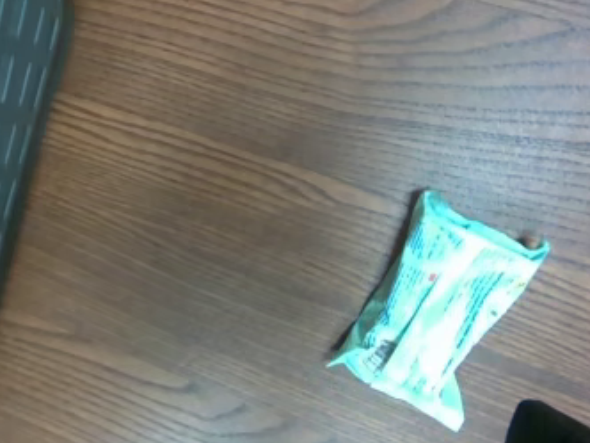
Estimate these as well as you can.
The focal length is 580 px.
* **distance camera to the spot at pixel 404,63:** 37cm
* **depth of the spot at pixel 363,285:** 38cm
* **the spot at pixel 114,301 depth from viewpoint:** 39cm
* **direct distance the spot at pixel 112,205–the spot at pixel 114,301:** 7cm
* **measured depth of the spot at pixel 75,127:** 38cm
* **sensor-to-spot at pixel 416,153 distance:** 37cm
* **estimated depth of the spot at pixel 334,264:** 38cm
